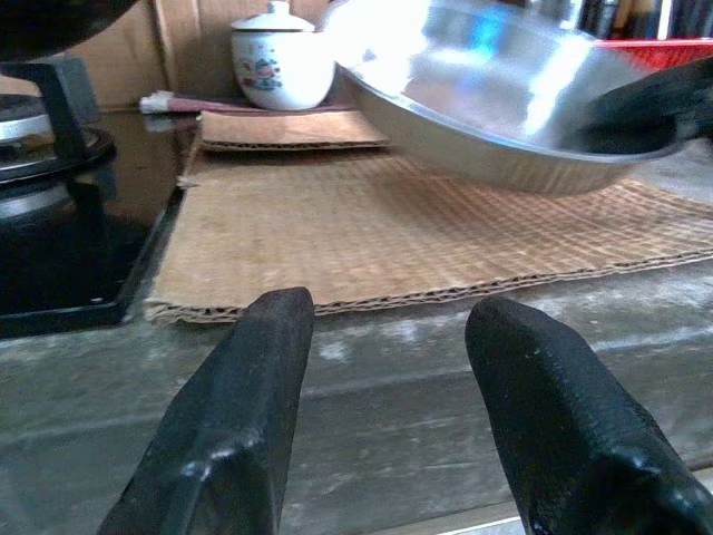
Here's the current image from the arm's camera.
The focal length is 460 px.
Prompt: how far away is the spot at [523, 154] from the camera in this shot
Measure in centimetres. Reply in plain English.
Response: The spot at [523, 154] is at a depth of 15.9 centimetres.

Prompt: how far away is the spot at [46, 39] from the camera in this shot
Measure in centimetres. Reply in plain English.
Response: The spot at [46, 39] is at a depth of 28.1 centimetres.

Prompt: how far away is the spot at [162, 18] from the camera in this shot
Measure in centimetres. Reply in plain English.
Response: The spot at [162, 18] is at a depth of 53.1 centimetres.

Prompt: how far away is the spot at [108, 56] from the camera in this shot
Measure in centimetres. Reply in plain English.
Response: The spot at [108, 56] is at a depth of 53.8 centimetres.

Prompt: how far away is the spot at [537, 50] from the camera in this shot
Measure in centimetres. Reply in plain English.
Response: The spot at [537, 50] is at a depth of 27.0 centimetres.

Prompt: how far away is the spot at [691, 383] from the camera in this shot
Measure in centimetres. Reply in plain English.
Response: The spot at [691, 383] is at a depth of 16.4 centimetres.

